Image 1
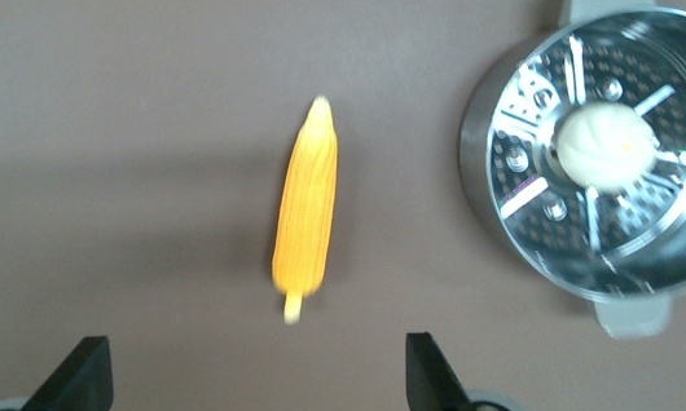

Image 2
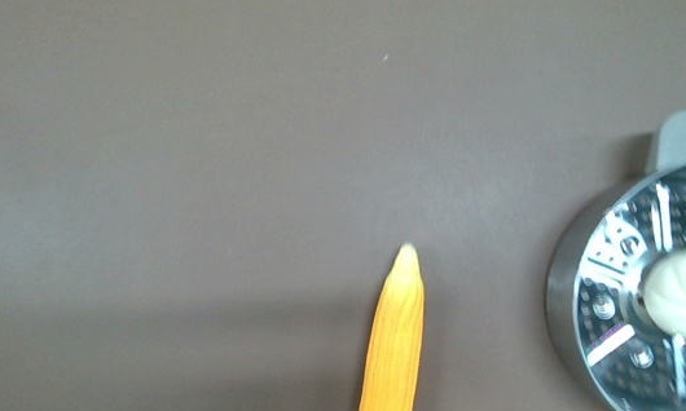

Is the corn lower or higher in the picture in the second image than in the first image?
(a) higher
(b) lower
b
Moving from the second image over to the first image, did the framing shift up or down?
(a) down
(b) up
a
